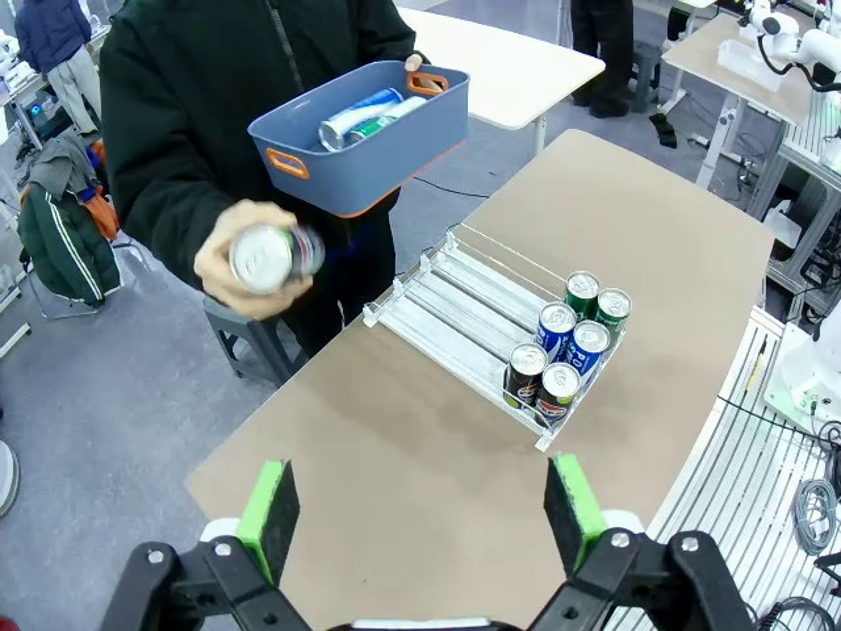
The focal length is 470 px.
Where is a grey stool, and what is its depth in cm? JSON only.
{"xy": [647, 53], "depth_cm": 254.7}
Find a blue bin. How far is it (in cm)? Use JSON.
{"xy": [343, 183], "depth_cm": 51.6}
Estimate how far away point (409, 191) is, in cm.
234.9
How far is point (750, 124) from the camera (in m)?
2.688
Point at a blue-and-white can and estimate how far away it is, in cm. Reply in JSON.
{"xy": [591, 335], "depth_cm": 61.2}
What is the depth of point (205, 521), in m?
1.456
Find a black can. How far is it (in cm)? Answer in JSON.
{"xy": [530, 360], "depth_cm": 62.0}
